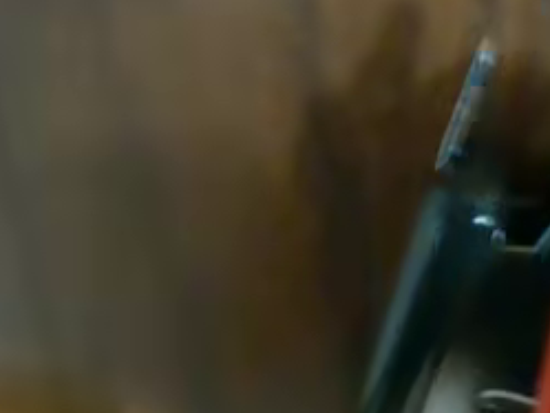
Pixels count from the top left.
the point at (96, 179) further than 7 cm from cam
Answer in JSON.
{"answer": true}

Could you estimate how far the point at (115, 268) is from the camera, in cm? Answer in JSON.
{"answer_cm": 10.1}

I need to know which is nearer the camera, the point at (407, 27) or the point at (151, 266). Answer in JSON.
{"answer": "point at (407, 27)"}

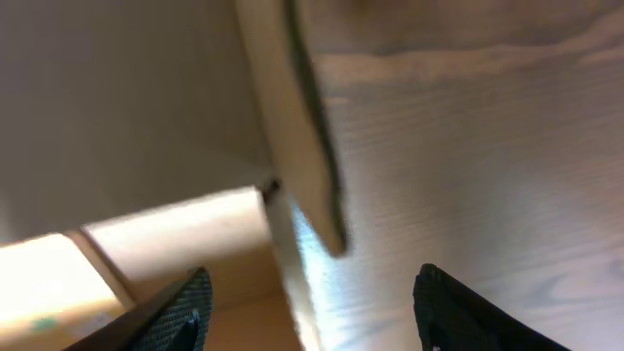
the point at (556, 195) further than 50 cm from cam
Answer in JSON.
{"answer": false}

Could you estimate how far the point at (240, 215) is from the camera, in cm? Answer in JSON.
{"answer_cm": 17.8}

I need to know which is nearer the camera, the point at (370, 49) or the point at (590, 214). Answer in JSON.
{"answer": "point at (370, 49)"}

